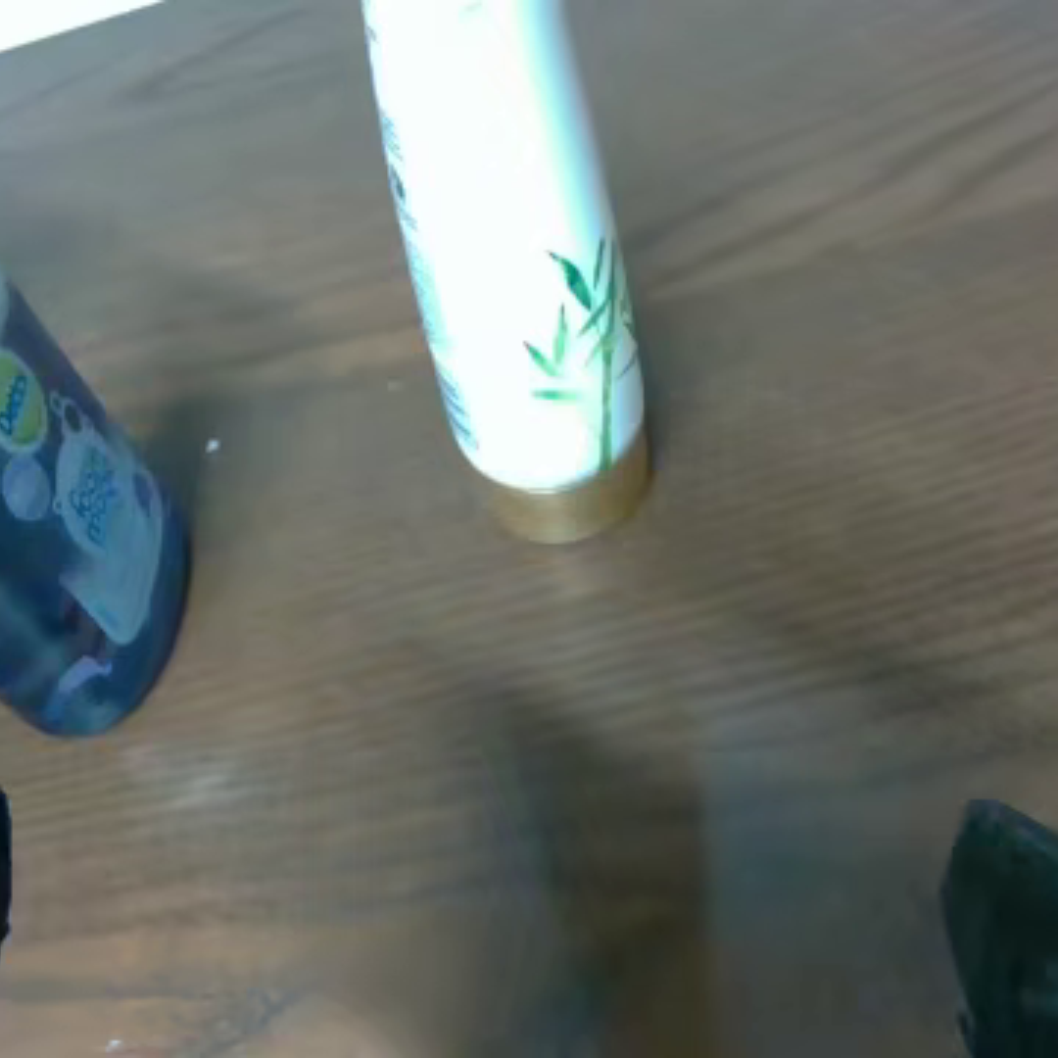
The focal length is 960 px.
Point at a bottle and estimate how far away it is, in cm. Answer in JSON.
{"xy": [498, 189], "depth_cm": 17.2}
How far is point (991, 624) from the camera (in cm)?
21.4
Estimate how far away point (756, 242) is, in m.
0.30
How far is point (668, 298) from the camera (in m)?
0.30
